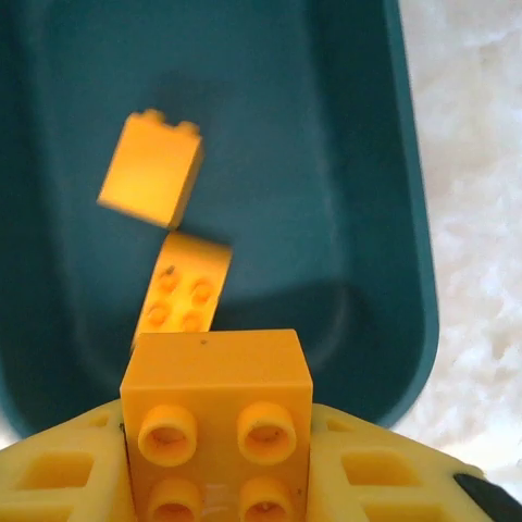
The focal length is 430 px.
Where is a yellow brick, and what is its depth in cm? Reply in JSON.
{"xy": [158, 157], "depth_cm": 17.9}
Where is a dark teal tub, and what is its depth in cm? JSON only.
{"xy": [294, 86], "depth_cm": 21.1}
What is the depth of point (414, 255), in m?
0.15
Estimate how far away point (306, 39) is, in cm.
20.8
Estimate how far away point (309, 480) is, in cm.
6.1
